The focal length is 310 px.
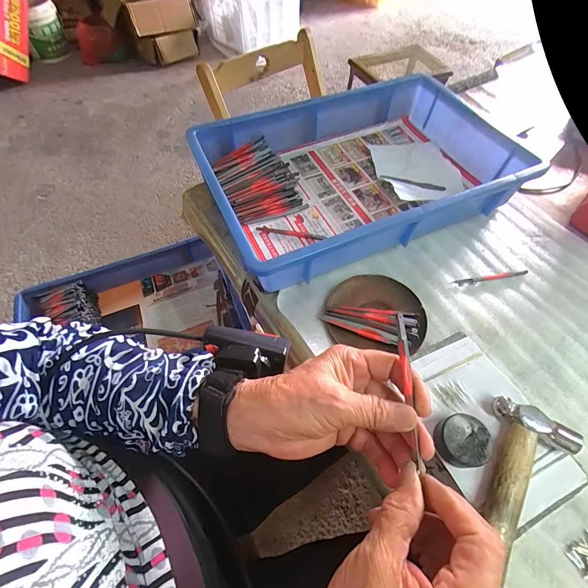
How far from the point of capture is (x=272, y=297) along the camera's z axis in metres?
0.40

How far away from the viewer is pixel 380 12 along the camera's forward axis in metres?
2.12

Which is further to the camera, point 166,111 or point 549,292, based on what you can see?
point 166,111

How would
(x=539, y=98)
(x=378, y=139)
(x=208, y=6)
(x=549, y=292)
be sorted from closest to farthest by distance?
(x=549, y=292) → (x=378, y=139) → (x=539, y=98) → (x=208, y=6)

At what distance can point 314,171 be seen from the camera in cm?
51.9

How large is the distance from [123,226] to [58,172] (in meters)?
0.46

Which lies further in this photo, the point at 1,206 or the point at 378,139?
the point at 1,206

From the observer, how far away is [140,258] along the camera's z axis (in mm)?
699

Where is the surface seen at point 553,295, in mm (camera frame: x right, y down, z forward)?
(328, 1, 396)

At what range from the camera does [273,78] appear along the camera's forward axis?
5.042 feet

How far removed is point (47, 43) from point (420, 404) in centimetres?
251.3

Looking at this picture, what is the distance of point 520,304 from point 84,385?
472 millimetres

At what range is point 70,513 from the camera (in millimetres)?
186

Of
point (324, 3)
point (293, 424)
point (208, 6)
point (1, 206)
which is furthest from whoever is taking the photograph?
point (324, 3)

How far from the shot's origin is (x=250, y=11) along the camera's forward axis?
156.6 cm

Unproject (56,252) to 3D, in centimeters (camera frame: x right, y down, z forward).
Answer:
(-86.6, -15.2, 114.2)

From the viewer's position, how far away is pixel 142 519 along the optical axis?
0.24m

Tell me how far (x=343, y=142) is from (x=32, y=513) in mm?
596

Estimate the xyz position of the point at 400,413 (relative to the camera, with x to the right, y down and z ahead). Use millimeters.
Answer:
(70, 79, 207)

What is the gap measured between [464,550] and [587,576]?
0.726 feet

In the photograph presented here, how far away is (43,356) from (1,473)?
3.84 inches

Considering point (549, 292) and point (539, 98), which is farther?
point (539, 98)

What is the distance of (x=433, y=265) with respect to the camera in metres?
0.42
